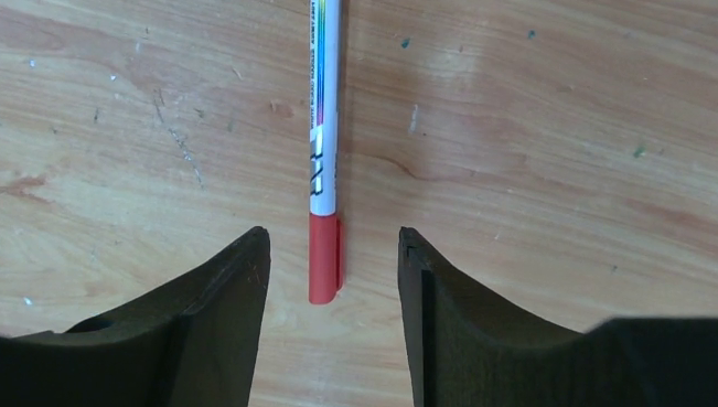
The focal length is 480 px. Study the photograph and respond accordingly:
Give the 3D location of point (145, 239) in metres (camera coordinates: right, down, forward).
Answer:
(-0.091, 0.015, 0.200)

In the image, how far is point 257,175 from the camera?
0.189 meters

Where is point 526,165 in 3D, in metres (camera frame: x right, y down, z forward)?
(0.067, -0.015, 0.190)

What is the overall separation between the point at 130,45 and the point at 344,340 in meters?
0.153

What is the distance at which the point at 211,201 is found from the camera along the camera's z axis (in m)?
0.194

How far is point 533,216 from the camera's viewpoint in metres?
0.200

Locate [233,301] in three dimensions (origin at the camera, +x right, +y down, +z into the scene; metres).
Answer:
(-0.028, 0.022, 0.106)

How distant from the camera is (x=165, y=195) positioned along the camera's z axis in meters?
0.192

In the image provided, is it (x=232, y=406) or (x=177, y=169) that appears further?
(x=177, y=169)

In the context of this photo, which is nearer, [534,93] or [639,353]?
[639,353]

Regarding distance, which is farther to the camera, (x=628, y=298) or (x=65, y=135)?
(x=628, y=298)

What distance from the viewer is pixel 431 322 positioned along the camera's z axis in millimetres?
90

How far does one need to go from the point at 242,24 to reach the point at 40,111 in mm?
86

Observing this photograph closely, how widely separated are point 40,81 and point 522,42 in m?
0.180

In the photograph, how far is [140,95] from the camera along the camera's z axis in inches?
6.90

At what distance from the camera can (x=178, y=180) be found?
7.46 inches

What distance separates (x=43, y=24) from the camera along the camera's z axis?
0.164 meters

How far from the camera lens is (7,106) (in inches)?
6.91

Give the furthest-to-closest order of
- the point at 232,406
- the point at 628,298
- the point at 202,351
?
1. the point at 628,298
2. the point at 232,406
3. the point at 202,351

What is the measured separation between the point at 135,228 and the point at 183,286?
0.118 meters

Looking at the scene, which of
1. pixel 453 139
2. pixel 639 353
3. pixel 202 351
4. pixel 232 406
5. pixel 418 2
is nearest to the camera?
pixel 639 353

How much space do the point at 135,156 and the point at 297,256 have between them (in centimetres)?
7.7
